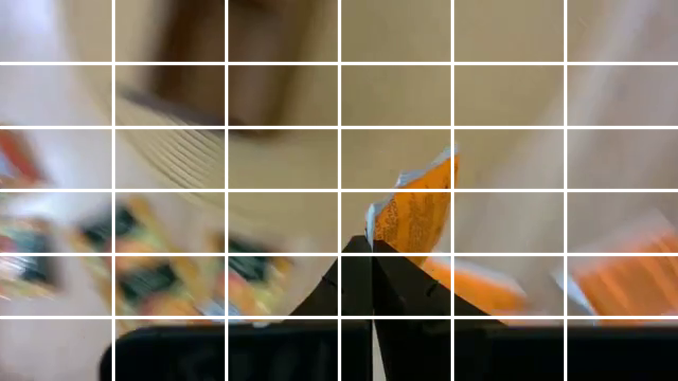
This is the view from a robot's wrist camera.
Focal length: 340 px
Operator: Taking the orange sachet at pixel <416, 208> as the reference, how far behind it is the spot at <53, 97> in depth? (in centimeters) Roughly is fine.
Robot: 13
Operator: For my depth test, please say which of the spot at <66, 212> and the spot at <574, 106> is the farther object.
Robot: spot at <66, 212>
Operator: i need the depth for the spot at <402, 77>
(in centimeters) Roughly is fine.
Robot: 22
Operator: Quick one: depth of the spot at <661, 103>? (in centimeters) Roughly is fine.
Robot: 21
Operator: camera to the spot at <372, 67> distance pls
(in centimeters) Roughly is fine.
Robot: 23
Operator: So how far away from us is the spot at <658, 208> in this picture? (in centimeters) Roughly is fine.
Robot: 21
